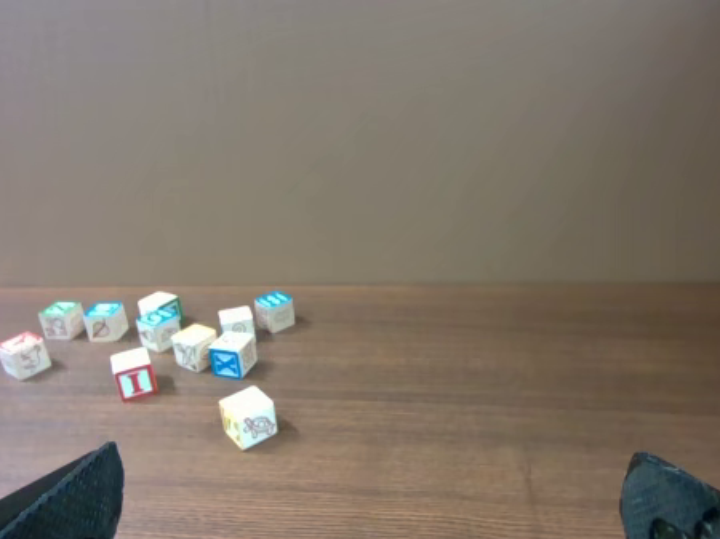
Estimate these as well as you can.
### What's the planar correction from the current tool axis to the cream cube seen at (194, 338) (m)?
0.165 m to the left, then 0.168 m down

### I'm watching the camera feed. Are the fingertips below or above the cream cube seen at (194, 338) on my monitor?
below

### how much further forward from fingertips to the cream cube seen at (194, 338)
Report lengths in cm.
33.7 cm

